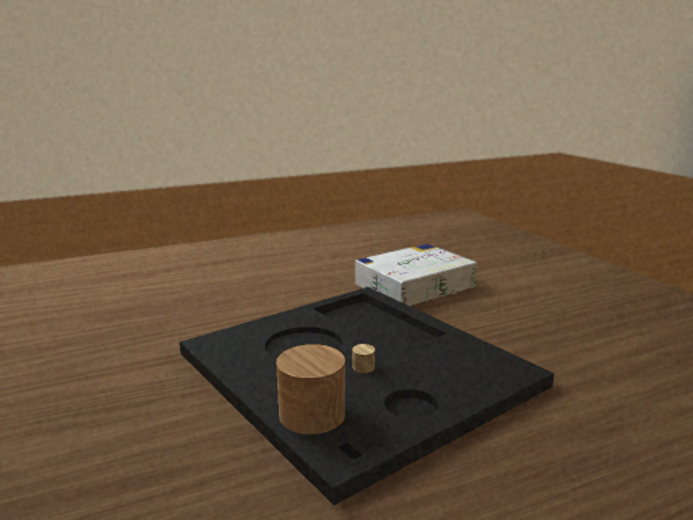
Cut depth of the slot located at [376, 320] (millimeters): 7 millimetres
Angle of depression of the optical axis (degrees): 19 degrees
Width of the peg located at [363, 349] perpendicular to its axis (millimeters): 14 millimetres
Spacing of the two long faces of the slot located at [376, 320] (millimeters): 50 millimetres
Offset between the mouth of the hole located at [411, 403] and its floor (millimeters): 6 millimetres
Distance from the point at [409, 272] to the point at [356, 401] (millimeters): 174 millimetres
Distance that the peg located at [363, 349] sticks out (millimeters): 13 millimetres
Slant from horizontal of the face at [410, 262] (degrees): 0 degrees
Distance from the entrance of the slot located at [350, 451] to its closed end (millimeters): 5 millimetres
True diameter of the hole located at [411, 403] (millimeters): 30 millimetres
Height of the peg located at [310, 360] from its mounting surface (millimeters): 33 millimetres
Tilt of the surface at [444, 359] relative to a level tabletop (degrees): 0 degrees
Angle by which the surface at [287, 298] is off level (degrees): 0 degrees
